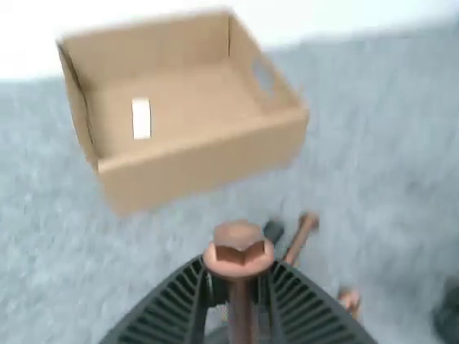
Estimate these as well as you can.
<question>Let's figure out how wide the cardboard box is.</question>
<answer>The cardboard box: about 198 millimetres.</answer>
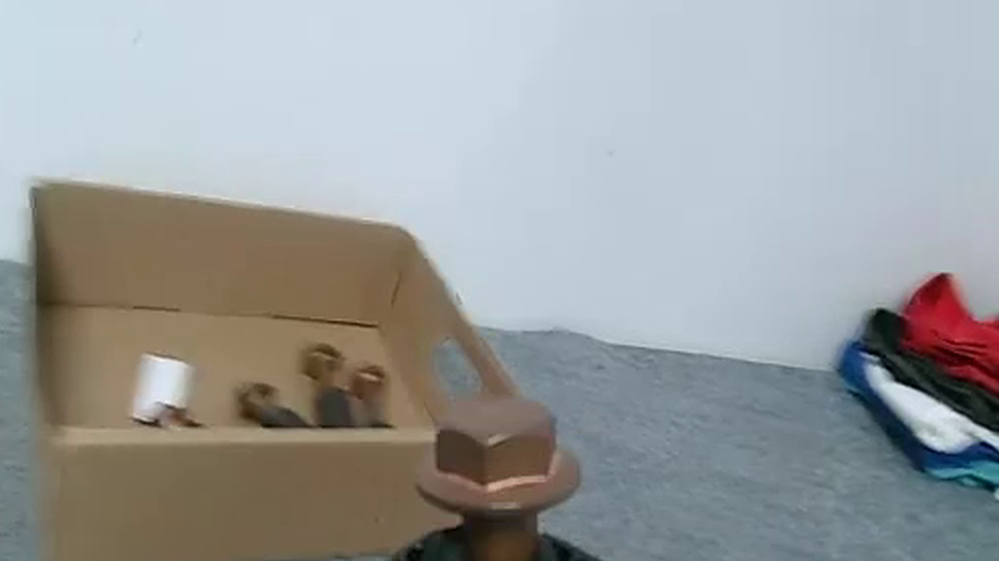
<question>Let's figure out how wide the box is.</question>
<answer>The box: about 205 millimetres.</answer>
